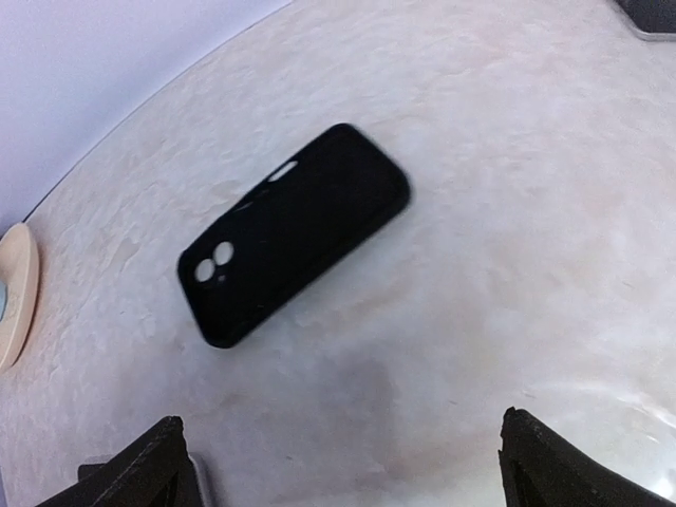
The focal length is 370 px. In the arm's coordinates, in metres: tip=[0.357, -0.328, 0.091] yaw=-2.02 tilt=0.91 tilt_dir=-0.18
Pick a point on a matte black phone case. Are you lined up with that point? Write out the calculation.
Matte black phone case: at (299, 222)
Spot straight below the gripper: (399, 423)
Offset right in the image ≈ -0.050 m
Offset up in the image ≈ 0.116 m
Image right, in the arm's axes = (cos(yaw), sin(yaw)) = (cos(-2.02), sin(-2.02)) = (-0.434, -0.901)
Image up, in the arm's axes = (-sin(yaw), cos(yaw)) = (0.901, -0.434)
Move = offset right · image right + offset up · image up = -0.050 · (-0.434, -0.901) + 0.116 · (0.901, -0.434) = (0.126, -0.005) m
New position = tip + move = (0.357, -0.328) + (0.126, -0.005) = (0.483, -0.333) m
Distance to move = √(0.126² + (-0.005)²) = 0.126 m
Lined up (within 0.02 m)? 0.126 ≥ 0.02, so no
